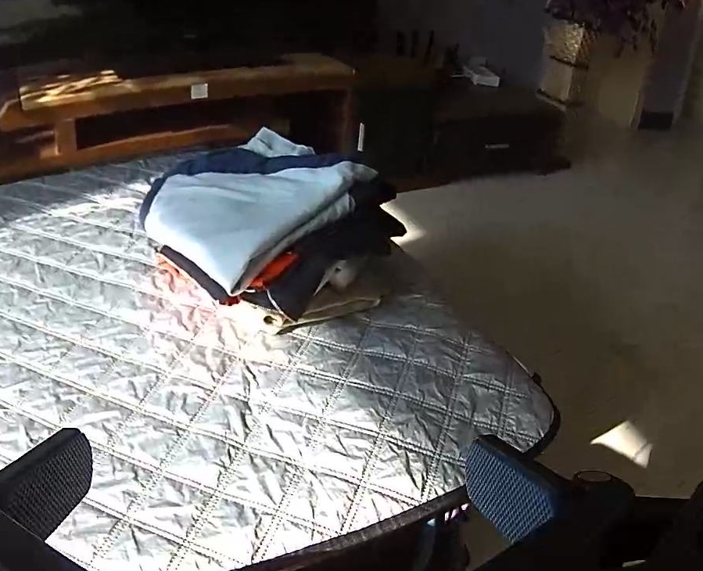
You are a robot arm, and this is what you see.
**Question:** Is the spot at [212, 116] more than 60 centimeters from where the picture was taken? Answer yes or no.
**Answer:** Yes

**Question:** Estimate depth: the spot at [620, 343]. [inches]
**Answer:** 52.9

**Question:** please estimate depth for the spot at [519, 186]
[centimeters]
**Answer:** 199.4

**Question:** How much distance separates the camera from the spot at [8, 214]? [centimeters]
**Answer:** 69.4

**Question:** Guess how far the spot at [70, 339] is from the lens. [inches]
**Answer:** 20.4

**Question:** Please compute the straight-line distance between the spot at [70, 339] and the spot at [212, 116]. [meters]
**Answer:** 0.971

